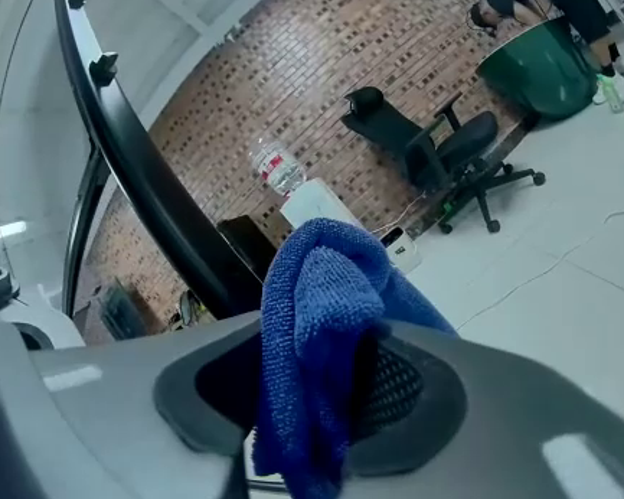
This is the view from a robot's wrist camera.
Can the camera see the cloth right now? Answer yes or no. Answer: yes
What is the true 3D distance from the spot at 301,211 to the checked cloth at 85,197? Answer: The camera can't see the checked cloth from here.
Give me the depth of the spot at 358,71. Answer: Maybe 1177 mm.
I want to know how far the spot at 395,26 is from the camera. Answer: Maybe 1011 mm.
For this image, determine the depth of the office chair. Answer: Approximately 819 mm.
